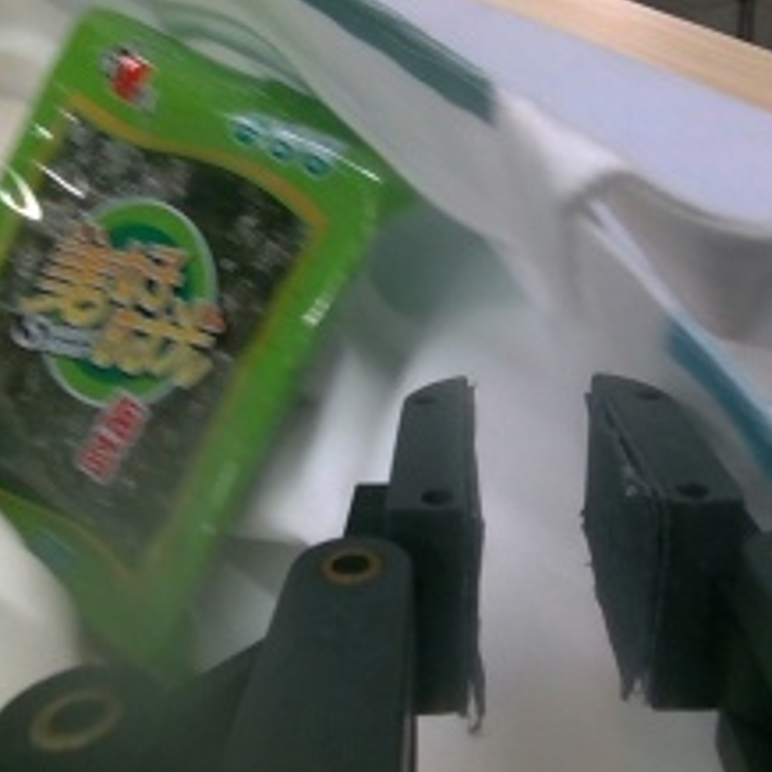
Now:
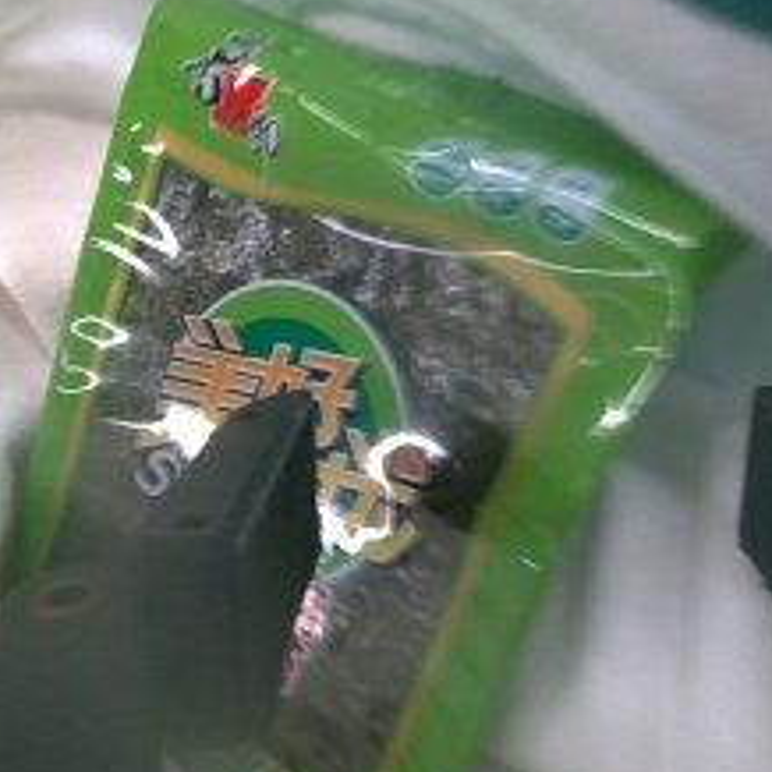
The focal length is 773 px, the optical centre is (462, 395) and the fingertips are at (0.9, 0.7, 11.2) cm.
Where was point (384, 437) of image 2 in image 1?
[198, 303]
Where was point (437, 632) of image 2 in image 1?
[212, 432]
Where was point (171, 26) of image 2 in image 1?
[93, 29]
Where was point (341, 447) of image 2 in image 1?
[168, 311]
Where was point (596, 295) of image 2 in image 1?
[332, 214]
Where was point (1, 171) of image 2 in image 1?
out of view
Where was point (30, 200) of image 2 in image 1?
out of view
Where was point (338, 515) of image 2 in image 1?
[159, 356]
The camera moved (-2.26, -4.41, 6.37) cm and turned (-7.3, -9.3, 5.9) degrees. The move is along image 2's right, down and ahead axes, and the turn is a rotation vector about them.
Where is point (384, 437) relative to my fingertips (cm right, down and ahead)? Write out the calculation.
In image 1: (198, 303)
Lens distortion: small
Corrected for the turn = (198, 303) rotated by (7.3, 9.3, -5.9) degrees = (315, 228)
Disparity in y = 228 - 437 = -209 px
Pixels from centre = 228 - 395 = -167 px
Depth = (focal length × move down - pixels from centre × move ahead) / disparity = (773 × (-4.41) - (-167) × 6.37) / (-209) = (-3408.93 - (-1063.79)) / (-209) = -2345.14 / (-209) = 11.2 cm
Right of the camera = (x - centre x) × depth / focal length = (384 - 462) × 11.2 / 773 = -1.1 cm
Down from the camera = (y - centre y) × depth / focal length = (437 - 395) × 11.2 / 773 = 0.6 cm
Offset = (right, down, depth) - fingertips = (-1.1, 0.6, 11.2) - (0.9, 0.7, 11.2) = (-2.0, -0.1, 0.0) cm
Between the fingers? maybe
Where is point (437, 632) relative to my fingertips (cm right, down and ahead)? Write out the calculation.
In image 1: (212, 432)
Lens distortion: small
Corrected for the turn = (212, 432) rotated by (7.3, 9.3, -5.9) degrees = (345, 352)
Disparity in y = 352 - 632 = -280 px
Pixels from centre = 352 - 395 = -43 px
Depth = (focal length × move down - pixels from centre × move ahead) / disparity = (773 × (-4.41) - (-43) × 6.37) / (-280) = (-3408.93 - (-273.91)) / (-280) = -3135.02 / (-280) = 11.2 cm
Right of the camera = (x - centre x) × depth / focal length = (437 - 462) × 11.2 / 773 = -0.4 cm
Down from the camera = (y - centre y) × depth / focal length = (632 - 395) × 11.2 / 773 = 3.4 cm
Offset = (right, down, depth) - fingertips = (-0.4, 3.4, 11.2) - (0.9, 0.7, 11.2) = (-1.3, 2.7, 0.0) cm
Between the fingers? no
